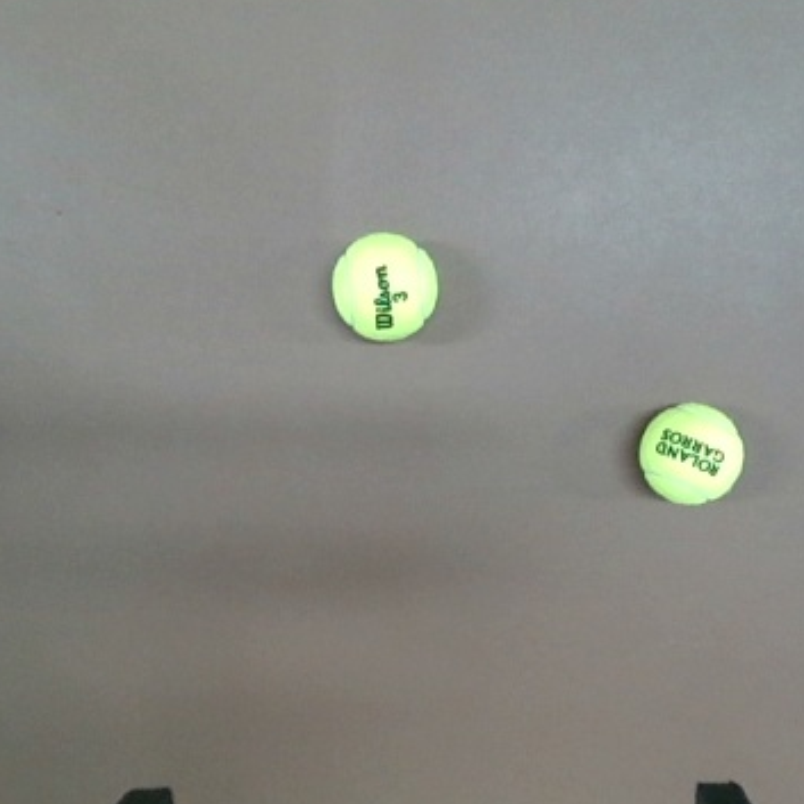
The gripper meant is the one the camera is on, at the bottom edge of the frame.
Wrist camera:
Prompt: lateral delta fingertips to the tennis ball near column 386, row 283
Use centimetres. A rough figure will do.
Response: Left by 5 centimetres.

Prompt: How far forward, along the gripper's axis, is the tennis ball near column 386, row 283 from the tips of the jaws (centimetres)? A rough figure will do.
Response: 40 centimetres.

